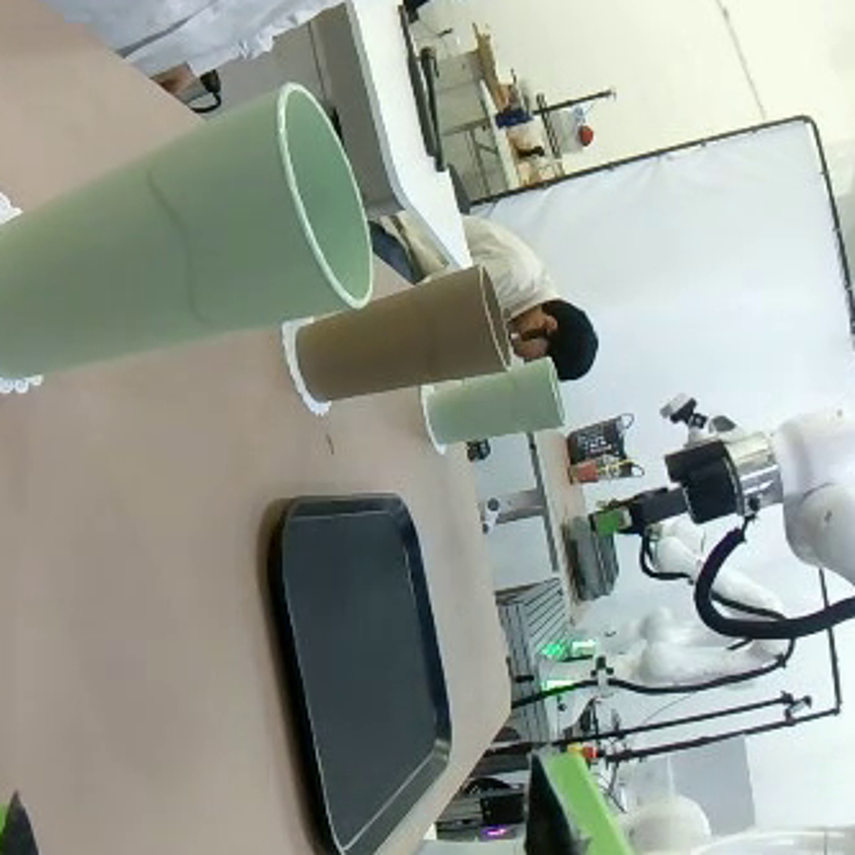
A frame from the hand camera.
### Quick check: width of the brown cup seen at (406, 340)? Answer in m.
0.071

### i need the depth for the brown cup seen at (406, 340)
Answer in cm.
69.5

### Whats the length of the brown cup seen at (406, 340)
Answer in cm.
16.4

